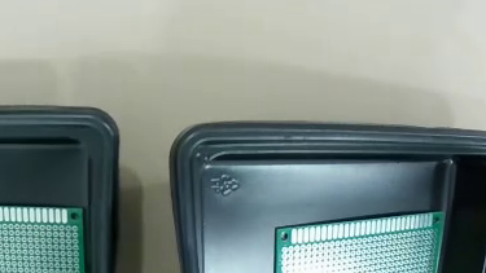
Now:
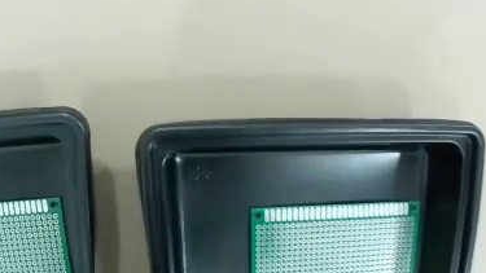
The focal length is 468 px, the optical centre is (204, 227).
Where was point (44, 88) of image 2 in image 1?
[65, 79]
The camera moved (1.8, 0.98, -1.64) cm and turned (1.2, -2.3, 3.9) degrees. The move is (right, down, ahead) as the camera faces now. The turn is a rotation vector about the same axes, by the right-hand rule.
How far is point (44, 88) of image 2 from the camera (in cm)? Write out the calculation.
In image 1: (65, 79)
Lens distortion: too large to triangulate
Depth by eye ≈ 18.0 cm
